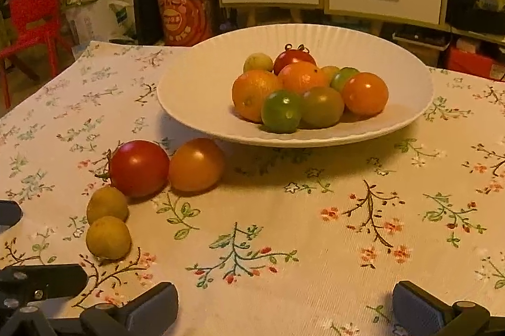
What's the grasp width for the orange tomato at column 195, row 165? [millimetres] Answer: Around 35 mm
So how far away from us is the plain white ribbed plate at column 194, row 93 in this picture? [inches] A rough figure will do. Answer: Around 10 in
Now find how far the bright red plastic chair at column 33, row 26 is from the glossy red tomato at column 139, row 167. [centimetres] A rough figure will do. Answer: Around 167 cm
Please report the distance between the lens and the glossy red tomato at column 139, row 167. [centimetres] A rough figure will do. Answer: Around 20 cm
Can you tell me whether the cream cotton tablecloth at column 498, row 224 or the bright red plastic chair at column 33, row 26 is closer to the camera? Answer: The cream cotton tablecloth
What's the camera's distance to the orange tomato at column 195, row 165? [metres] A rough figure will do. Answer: Around 0.20 m
